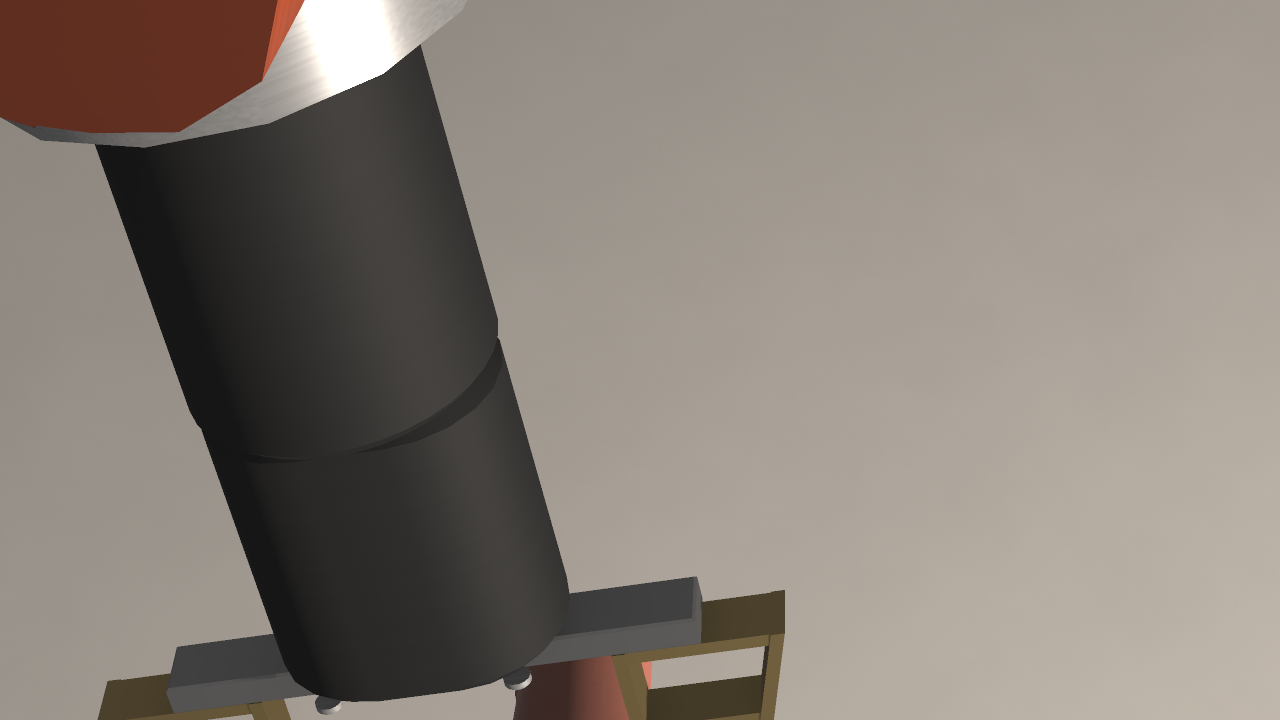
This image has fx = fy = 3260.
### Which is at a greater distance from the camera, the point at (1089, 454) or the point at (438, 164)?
the point at (1089, 454)

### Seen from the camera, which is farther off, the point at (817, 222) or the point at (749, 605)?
the point at (817, 222)

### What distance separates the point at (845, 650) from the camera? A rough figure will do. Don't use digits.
one hundred ten centimetres

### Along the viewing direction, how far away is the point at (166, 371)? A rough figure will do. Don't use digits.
one hundred sixteen centimetres

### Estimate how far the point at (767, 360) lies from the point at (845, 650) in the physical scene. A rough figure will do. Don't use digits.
twelve centimetres

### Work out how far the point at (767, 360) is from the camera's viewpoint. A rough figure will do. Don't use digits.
one hundred sixteen centimetres

